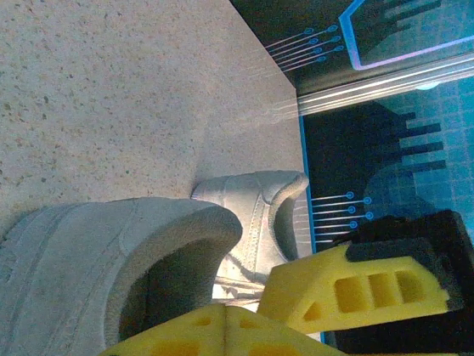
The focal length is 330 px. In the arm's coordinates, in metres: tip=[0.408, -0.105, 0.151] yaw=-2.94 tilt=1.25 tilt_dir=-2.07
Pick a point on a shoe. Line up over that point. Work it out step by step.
Shoe: pixel (83, 276)
Where the gripper would land: (80, 322)
Gap right in the image ~ 0.000 m
Gap up in the image ~ 0.016 m
Image right, in the arm's axes = (cos(yaw), sin(yaw)) = (cos(-2.94), sin(-2.94)) = (-0.980, -0.200)
Image up, in the arm's axes = (-sin(yaw), cos(yaw)) = (0.200, -0.980)
Move = gap right * image right + gap up * image up = 0.000 * (-0.980, -0.200) + 0.016 * (0.200, -0.980) = (0.003, -0.016) m
New position = tip + move = (0.408, -0.105) + (0.003, -0.016) = (0.411, -0.121) m
Distance to move = sqrt(0.003**2 + (-0.016)**2) = 0.016 m
Lined up to begin with (within 0.02 m)? 0.016 < 0.02, so yes
